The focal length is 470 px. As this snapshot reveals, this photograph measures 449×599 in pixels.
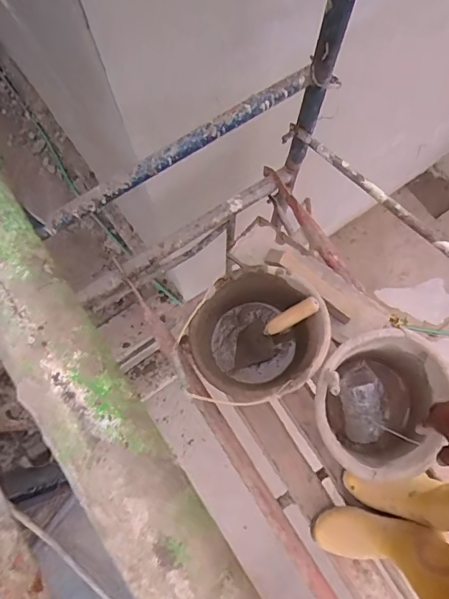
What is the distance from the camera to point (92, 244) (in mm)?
2540

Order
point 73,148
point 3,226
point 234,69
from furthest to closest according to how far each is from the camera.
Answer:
1. point 73,148
2. point 234,69
3. point 3,226

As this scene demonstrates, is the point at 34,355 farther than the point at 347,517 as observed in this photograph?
No

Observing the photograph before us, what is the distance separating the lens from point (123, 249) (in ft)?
8.395

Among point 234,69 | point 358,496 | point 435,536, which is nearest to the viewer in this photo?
point 435,536

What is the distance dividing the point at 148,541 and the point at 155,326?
3.219 feet

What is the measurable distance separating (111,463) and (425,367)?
2.967 ft

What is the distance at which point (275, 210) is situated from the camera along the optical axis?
1392 millimetres

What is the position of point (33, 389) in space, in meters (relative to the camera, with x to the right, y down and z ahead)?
(-0.079, 0.037, 0.195)

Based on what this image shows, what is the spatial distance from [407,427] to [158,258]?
2.390 feet

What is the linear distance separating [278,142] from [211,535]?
1081 mm

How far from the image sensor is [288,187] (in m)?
1.279

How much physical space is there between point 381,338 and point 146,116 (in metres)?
0.864

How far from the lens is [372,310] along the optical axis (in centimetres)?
111.4

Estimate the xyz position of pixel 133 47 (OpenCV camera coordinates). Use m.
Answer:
(-0.222, -0.611, 1.147)

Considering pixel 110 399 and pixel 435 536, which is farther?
pixel 435 536

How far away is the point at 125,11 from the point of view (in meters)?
1.063

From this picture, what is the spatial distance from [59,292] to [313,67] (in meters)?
0.845

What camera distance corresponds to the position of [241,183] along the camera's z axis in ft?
4.327

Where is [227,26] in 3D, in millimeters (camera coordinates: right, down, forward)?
(7, -595, 1028)

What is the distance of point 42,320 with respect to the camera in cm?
19.9

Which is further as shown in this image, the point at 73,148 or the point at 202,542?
the point at 73,148

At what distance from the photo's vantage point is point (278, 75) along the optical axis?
3.638ft
